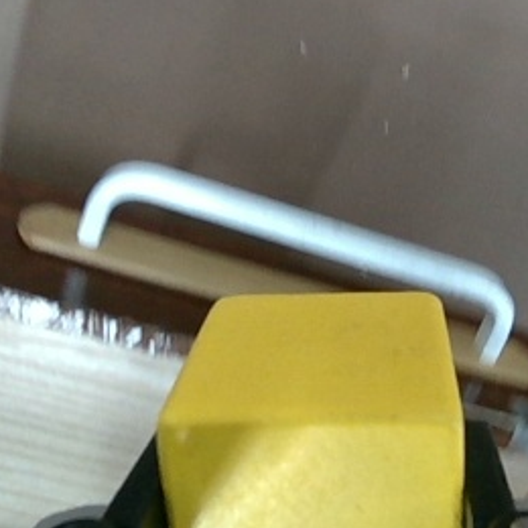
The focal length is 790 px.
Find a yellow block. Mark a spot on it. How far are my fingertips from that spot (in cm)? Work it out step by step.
Where the fingertips would meet: pixel (322, 460), depth ~ 16.4 cm
Yellow block: pixel (313, 423), depth ~ 12.4 cm
Ahead = object depth - fingertip depth = 12.4 - 16.4 = -4.0 cm
Right of the fingertips ~ 0.1 cm
Down from the fingertips ~ -2.0 cm
Straight-line distance = sqrt(ahead**2 + right**2 + down**2) = sqrt((-4.0)**2 + 0.1**2 + (-2.0)**2) = 4.5 cm
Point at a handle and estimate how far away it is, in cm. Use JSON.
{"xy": [214, 202], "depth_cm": 27.8}
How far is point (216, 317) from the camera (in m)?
0.159
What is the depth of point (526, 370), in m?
0.318
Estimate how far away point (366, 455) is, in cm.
12.4
